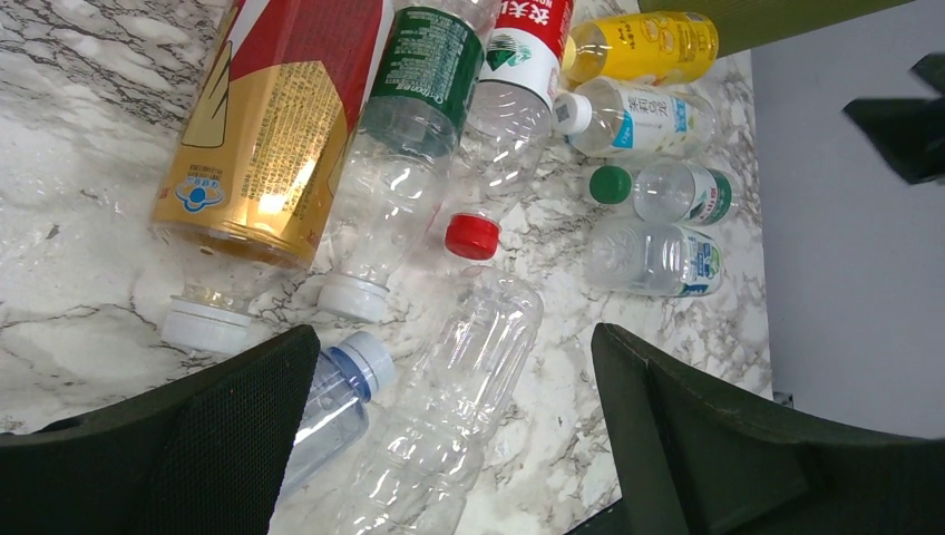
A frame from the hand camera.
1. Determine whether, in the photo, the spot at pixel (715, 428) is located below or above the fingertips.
below
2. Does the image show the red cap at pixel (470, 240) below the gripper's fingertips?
no
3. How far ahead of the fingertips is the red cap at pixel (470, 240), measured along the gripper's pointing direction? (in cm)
11.8 centimeters
